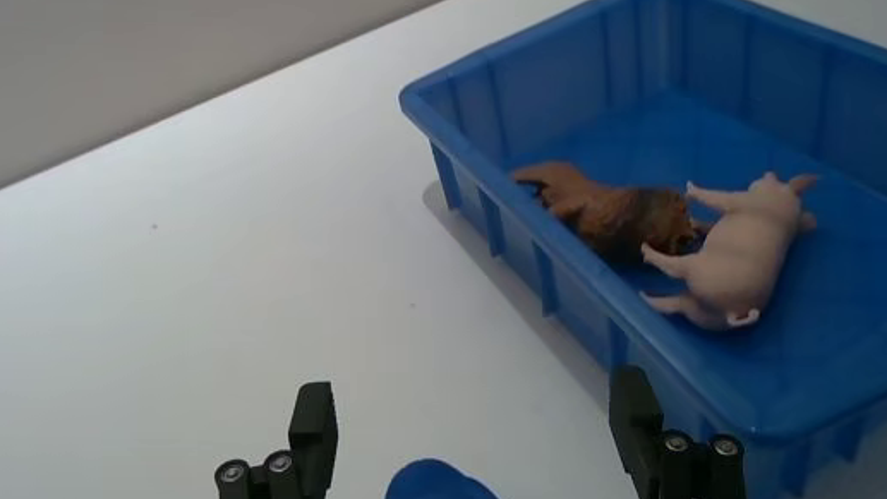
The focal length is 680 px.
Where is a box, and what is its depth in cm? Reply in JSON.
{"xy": [669, 81], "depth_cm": 40.5}
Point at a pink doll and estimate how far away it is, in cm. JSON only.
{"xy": [731, 273], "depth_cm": 26.6}
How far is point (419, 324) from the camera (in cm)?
31.2
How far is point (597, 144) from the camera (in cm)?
38.2
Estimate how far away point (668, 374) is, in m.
0.202
